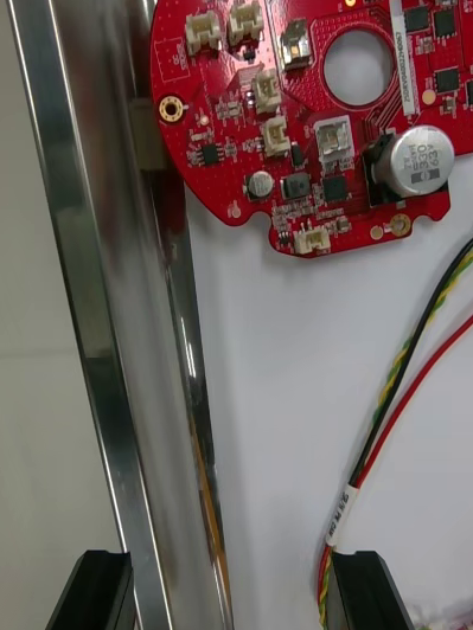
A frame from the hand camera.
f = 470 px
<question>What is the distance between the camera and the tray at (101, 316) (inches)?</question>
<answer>about 4.6 inches</answer>
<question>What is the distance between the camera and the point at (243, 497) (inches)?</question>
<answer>about 6.2 inches</answer>
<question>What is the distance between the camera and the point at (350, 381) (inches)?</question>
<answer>about 5.8 inches</answer>
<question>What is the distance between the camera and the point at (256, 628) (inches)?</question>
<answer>about 6.6 inches</answer>
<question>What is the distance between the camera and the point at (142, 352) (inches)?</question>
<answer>about 5.0 inches</answer>
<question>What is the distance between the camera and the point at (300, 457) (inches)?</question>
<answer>about 6.0 inches</answer>
